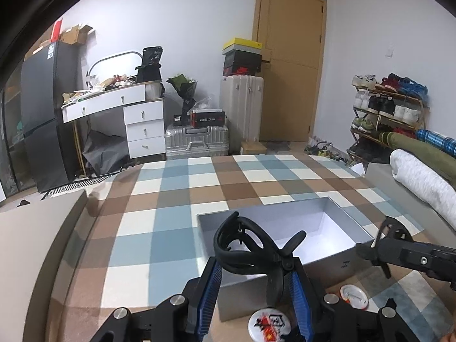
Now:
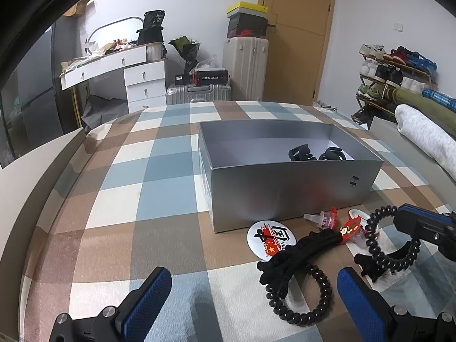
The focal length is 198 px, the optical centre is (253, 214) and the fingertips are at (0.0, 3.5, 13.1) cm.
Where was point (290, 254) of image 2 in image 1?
out of view
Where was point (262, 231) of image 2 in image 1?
[261, 320]
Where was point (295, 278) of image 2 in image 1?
out of view
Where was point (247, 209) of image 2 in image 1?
[248, 300]
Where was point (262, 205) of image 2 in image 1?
[261, 295]
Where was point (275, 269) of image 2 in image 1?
out of view
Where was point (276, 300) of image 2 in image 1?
out of view
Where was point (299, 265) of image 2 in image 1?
out of view
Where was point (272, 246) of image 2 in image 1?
[270, 333]
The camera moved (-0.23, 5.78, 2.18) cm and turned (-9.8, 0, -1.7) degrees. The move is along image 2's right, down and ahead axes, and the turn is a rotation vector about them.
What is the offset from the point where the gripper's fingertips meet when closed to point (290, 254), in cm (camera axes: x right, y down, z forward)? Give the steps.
Same point in image 1: out of view, so can't triangulate
Depth ≈ 13.3 cm
Right of the camera = (x - centre x) * depth / focal length = (290 - 253) * 13.3 / 198 = 2.5 cm
Down from the camera = (y - centre y) * depth / focal length = (254 - 214) * 13.3 / 198 = 2.7 cm
From the fingertips = (right, down, depth) - fingertips = (2.5, 2.7, 13.3) - (0.0, 3.5, 13.1) = (2.5, -0.8, 0.2) cm
If I closed now, would that point be between the fingertips? maybe
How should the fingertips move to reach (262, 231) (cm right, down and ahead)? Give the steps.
Same point in image 1: (261, 320)
Lens distortion: too large to triangulate
Depth ≈ 16.3 cm
Right of the camera = (x - centre x) * depth / focal length = (262 - 253) * 16.3 / 198 = 0.7 cm
Down from the camera = (y - centre y) * depth / focal length = (231 - 214) * 16.3 / 198 = 1.4 cm
From the fingertips = (right, down, depth) - fingertips = (0.7, 1.4, 16.3) - (0.0, 3.5, 13.1) = (0.7, -2.1, 3.2) cm
If I closed now, would that point be between the fingertips? no
